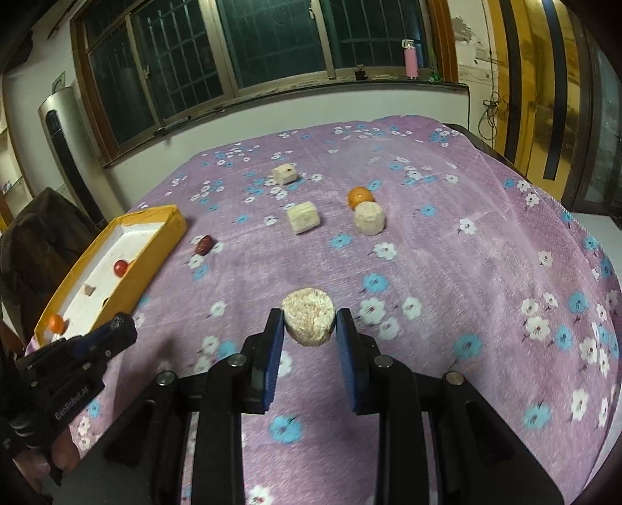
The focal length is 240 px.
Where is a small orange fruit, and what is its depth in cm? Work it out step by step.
Position in the image: (357, 195)
Endpoints: (347, 201), (370, 191)
Size in the image = sqrt((370 - 347)^2 + (201 - 191)^2) = 25 px
Real size ≈ 3.0 cm
Distance = focal length * real size / size in the image = 240 * 3.0 / 25 = 28.8 cm
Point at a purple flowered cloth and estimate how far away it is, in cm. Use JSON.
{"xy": [480, 279], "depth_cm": 17.5}
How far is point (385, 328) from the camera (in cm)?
17.2
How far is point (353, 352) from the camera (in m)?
0.08
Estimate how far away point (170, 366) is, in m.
0.17
